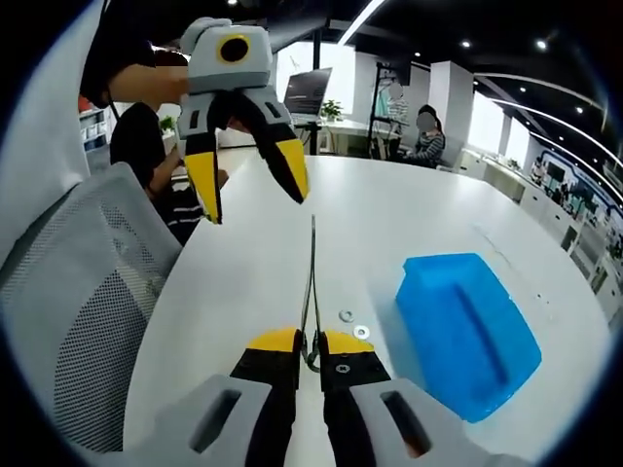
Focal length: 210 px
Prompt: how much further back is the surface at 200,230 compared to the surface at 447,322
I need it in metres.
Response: 0.12

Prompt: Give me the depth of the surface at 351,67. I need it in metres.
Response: 3.12

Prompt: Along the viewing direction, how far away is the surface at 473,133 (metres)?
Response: 3.21

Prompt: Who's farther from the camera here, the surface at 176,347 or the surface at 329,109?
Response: surface at 329,109

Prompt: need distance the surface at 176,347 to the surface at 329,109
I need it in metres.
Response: 3.30

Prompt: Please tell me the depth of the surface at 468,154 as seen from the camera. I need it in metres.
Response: 2.33

